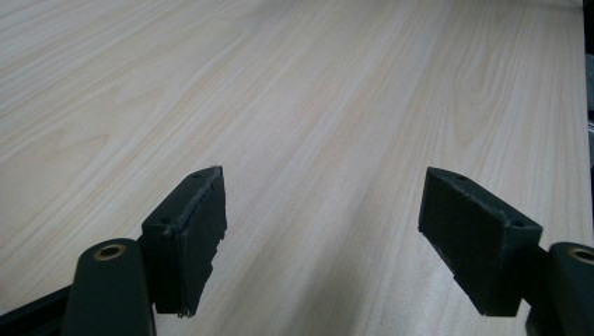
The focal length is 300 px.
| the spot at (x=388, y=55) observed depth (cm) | 21.1 |
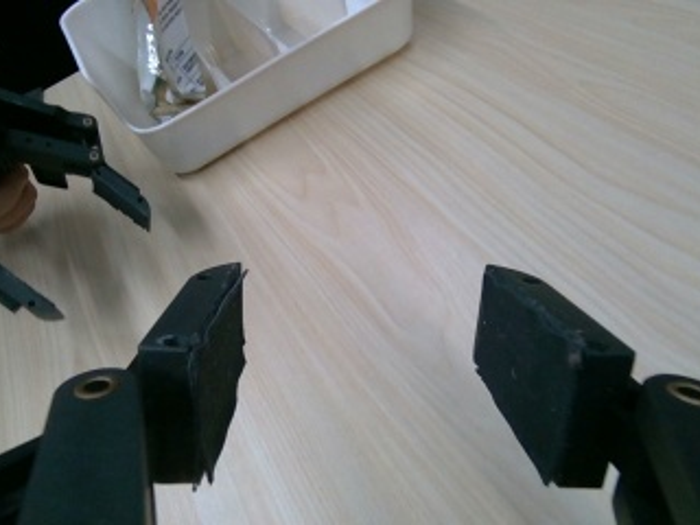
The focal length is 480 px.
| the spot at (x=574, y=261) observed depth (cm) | 23.5 |
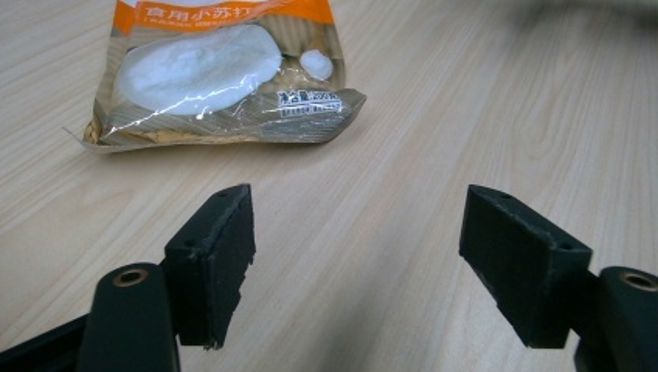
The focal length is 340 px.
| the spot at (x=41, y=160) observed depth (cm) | 16.9 |
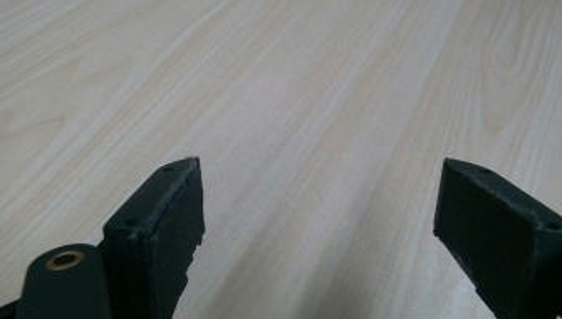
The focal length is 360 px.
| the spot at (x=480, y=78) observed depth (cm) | 18.7 |
